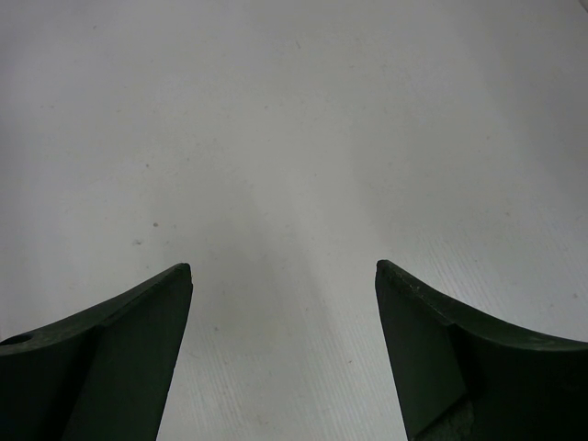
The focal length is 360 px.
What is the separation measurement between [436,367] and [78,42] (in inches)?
21.88

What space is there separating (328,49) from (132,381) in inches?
15.27

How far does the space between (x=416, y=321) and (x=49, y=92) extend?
0.528m

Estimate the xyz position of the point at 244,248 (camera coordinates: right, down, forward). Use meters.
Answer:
(-0.051, 0.025, 0.364)

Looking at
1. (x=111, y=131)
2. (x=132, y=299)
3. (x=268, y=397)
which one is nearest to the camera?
(x=132, y=299)

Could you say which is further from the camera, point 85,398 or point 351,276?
point 351,276

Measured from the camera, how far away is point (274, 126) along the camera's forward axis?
0.387 meters

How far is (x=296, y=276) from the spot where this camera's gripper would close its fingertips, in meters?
0.203

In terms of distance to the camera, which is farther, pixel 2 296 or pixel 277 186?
pixel 2 296

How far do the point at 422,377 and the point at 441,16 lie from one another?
0.405 meters

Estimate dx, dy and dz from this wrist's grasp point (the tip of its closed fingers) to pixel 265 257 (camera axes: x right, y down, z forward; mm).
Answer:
(-25, 15, 210)

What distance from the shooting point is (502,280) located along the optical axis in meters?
0.318

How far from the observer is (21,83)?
462 millimetres

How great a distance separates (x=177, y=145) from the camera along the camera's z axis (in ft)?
1.321

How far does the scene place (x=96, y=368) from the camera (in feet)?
0.257

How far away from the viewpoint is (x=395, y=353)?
0.121 metres

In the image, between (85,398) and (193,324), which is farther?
(193,324)

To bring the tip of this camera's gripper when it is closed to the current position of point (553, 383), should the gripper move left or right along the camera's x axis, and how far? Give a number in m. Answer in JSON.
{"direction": "right", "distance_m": 0.041}

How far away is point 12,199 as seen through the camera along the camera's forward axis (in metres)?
0.427

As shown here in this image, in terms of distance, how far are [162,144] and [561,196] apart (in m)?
0.404

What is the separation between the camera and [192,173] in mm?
392

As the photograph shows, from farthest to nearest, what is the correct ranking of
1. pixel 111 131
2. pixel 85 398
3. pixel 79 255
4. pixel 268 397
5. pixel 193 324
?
pixel 111 131, pixel 79 255, pixel 193 324, pixel 268 397, pixel 85 398

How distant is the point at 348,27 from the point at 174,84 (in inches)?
8.22

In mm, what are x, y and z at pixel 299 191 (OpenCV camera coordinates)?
(3, -32, 367)

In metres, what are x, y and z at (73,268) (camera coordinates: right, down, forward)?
(-0.242, 0.050, 0.393)

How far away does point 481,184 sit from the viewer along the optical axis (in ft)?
1.108

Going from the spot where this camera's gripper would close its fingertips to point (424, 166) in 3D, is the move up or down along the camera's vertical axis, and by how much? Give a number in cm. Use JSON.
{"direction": "up", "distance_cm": 7.4}
